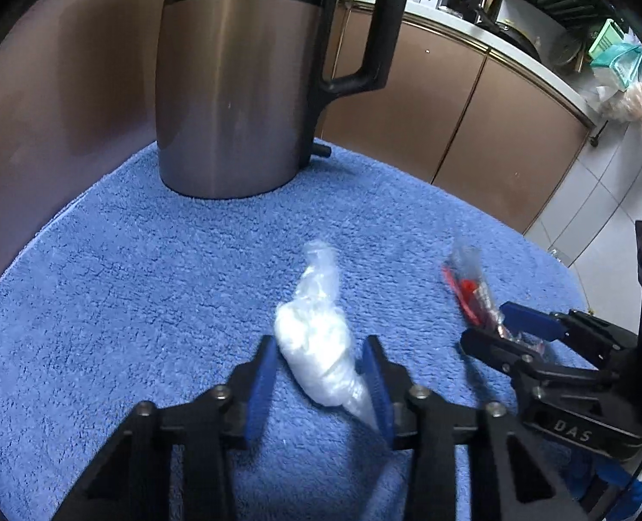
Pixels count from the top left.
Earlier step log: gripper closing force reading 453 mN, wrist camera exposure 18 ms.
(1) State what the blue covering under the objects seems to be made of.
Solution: It seems to be made of soft, fuzzy fabric.
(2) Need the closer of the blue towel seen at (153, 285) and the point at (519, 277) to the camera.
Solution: That's the blue towel seen at (153, 285).
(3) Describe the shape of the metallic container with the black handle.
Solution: Roughly cylindrical
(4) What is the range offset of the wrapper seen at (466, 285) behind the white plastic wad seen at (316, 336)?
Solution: by 5.1 cm
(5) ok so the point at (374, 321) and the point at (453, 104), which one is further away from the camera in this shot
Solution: the point at (453, 104)
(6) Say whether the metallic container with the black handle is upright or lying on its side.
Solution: It is standing upright.
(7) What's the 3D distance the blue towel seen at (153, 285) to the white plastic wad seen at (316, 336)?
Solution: Roughly 10.9 cm.
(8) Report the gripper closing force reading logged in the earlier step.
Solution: The gripper closing force reading was 453 mN.
